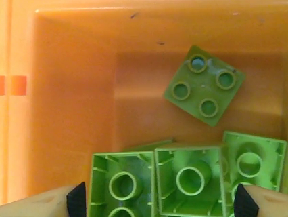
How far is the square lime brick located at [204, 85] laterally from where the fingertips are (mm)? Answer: I'd say 23 mm right.
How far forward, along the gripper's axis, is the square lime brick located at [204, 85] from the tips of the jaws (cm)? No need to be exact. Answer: Approximately 5 cm.
